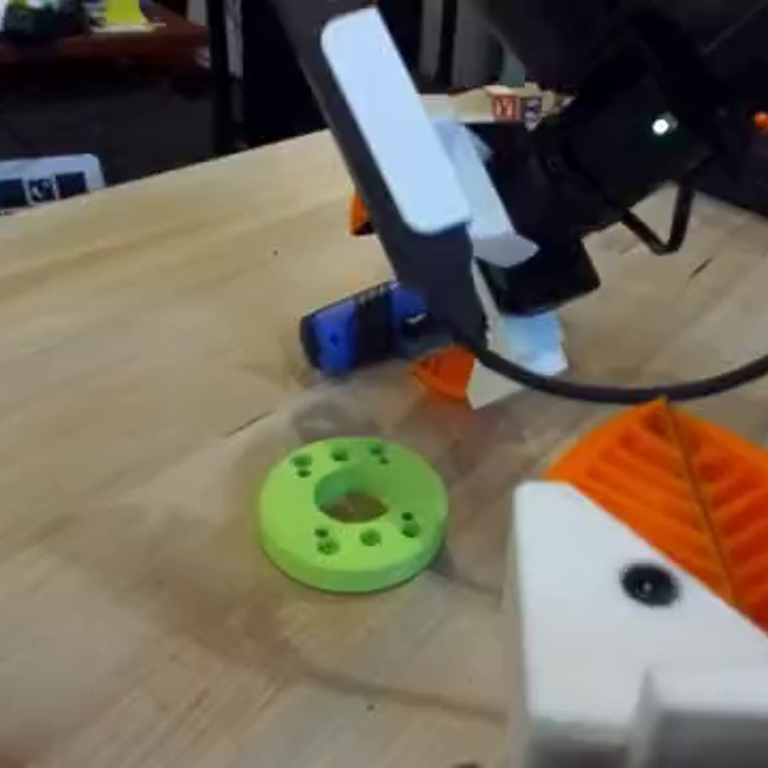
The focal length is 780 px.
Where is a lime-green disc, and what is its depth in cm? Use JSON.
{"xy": [350, 513], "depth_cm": 38.1}
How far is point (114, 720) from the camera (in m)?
0.289
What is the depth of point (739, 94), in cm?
34.2
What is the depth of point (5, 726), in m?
0.282
